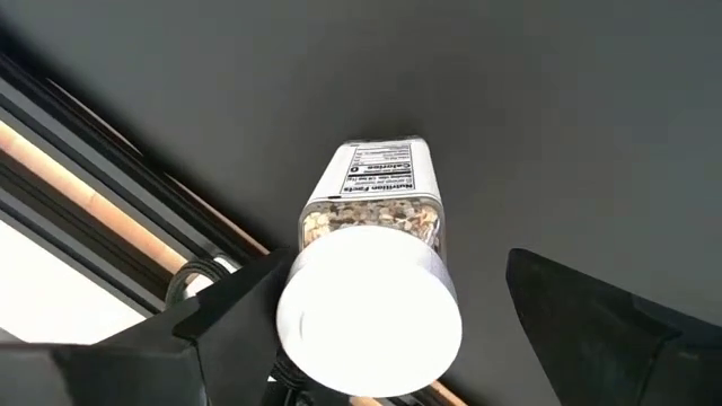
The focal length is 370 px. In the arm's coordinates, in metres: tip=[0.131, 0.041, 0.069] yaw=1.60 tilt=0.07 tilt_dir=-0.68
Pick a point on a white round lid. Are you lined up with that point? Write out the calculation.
White round lid: pixel (370, 316)
Spot straight below the gripper: (397, 270)
Offset right in the image ≈ -0.007 m
Offset up in the image ≈ 0.004 m
Image right, in the arm's axes = (cos(yaw), sin(yaw)) = (cos(1.60), sin(1.60)) = (-0.029, 1.000)
Image up, in the arm's axes = (-sin(yaw), cos(yaw)) = (-1.000, -0.029)
Move = offset right · image right + offset up · image up = -0.007 · (-0.029, 1.000) + 0.004 · (-1.000, -0.029) = (-0.004, -0.007) m
New position = tip + move = (0.131, 0.041) + (-0.004, -0.007) = (0.127, 0.034) m
Length of the move = √((-0.004)² + (-0.007)²) = 0.008 m
Lined up (within 0.02 m)? 0.008 < 0.02, so yes
